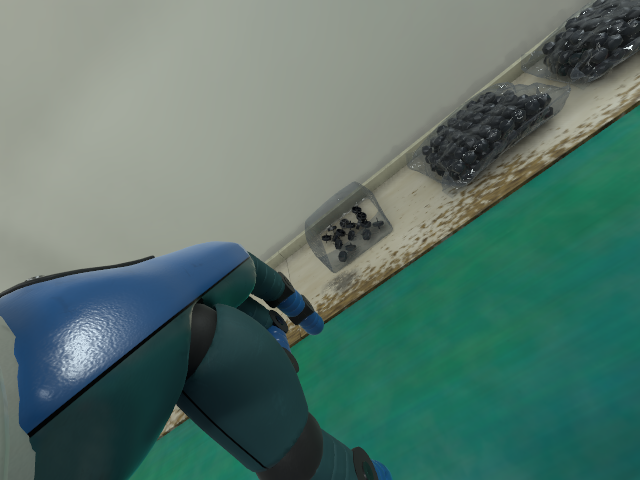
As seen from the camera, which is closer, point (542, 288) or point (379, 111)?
point (542, 288)

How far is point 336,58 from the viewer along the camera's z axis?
23.38 inches

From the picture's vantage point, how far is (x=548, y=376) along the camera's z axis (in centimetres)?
32.5

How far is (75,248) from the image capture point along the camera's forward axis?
0.701 meters

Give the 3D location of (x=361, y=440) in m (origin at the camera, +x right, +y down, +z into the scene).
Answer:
(0.057, 0.275, 0.406)

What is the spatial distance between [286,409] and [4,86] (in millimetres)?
758

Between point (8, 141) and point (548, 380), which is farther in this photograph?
point (8, 141)

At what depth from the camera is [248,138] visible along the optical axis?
2.112 feet

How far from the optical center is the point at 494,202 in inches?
19.54

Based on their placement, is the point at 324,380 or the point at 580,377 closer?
the point at 580,377

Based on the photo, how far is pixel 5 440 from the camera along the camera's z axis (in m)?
0.038

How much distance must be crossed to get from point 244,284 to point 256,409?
0.046 meters

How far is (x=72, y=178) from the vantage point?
0.616 metres

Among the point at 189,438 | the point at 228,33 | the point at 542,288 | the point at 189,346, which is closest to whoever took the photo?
the point at 189,346

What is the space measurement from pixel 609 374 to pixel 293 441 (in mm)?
375

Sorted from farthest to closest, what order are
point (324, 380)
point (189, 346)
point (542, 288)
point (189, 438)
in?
point (189, 438) > point (324, 380) > point (542, 288) > point (189, 346)

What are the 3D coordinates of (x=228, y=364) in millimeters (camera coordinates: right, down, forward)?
(-24, 32, 76)

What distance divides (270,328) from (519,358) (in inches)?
13.30

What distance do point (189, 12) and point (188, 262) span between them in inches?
23.88

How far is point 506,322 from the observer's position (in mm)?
382

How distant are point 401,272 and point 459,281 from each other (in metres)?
0.105

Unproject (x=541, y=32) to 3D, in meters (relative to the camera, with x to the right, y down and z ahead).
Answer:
(0.484, -0.454, 0.647)

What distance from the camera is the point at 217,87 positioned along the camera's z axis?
58.0cm
